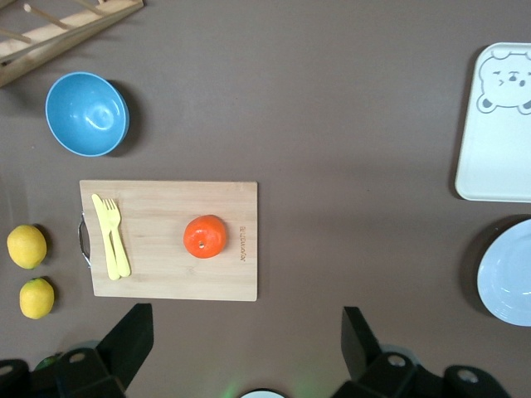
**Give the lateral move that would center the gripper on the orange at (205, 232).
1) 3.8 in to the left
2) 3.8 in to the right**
1

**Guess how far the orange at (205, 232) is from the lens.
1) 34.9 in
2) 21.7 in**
2

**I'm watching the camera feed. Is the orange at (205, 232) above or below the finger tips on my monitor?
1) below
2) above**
2

